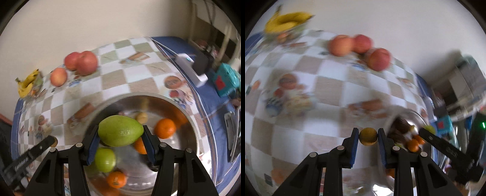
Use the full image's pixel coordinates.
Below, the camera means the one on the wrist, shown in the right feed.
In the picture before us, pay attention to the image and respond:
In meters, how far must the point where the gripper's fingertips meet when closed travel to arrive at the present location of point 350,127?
0.059

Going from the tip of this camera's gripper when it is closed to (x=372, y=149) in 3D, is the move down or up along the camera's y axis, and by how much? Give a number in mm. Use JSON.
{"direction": "down", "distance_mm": 58}

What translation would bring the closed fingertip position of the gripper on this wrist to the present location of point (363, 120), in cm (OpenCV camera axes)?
(-0.7, -0.3, 6.8)

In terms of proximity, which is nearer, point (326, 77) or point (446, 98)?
point (326, 77)

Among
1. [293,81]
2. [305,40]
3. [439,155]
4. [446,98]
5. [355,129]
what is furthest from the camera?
[446,98]

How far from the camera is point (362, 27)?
0.269 metres

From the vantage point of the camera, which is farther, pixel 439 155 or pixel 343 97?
pixel 439 155

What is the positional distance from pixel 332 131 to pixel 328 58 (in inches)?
7.36

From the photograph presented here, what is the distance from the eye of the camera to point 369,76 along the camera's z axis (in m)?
0.255

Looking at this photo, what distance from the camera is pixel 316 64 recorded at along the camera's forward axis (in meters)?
0.186

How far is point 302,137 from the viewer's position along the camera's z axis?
12.6 centimetres

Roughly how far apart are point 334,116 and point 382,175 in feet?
0.475

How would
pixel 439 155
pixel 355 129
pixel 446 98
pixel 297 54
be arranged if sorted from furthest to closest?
pixel 446 98
pixel 439 155
pixel 297 54
pixel 355 129

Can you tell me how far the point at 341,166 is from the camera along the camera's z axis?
62mm

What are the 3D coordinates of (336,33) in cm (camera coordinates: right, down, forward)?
(-12.6, -30.1, 28.1)

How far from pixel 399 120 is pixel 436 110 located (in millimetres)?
252

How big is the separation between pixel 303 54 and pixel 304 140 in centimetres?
21.4

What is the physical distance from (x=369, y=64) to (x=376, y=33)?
0.580ft

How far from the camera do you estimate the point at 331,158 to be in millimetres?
60

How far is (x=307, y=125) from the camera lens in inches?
5.51

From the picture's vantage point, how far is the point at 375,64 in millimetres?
256

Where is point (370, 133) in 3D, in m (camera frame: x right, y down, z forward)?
(0.005, 0.035, 0.116)

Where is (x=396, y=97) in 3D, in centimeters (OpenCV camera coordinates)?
(9.1, -2.7, 27.2)

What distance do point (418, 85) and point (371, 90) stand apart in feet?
1.091

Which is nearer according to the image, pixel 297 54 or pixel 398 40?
pixel 297 54

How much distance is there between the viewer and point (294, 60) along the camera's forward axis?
0.159 metres

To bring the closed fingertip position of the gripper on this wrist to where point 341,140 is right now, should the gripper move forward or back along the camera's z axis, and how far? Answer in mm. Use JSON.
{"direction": "forward", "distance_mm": 31}
